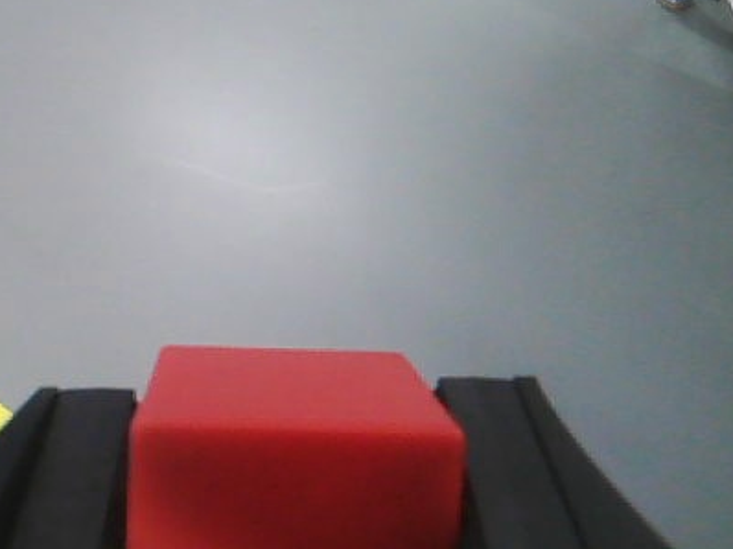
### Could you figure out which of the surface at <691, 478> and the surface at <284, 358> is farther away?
The surface at <691, 478>.

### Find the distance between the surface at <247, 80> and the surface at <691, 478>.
Around 2.8 ft.

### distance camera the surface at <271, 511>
Around 0.3 ft.

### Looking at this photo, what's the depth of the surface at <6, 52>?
It's roughly 4.8 ft from the lens.

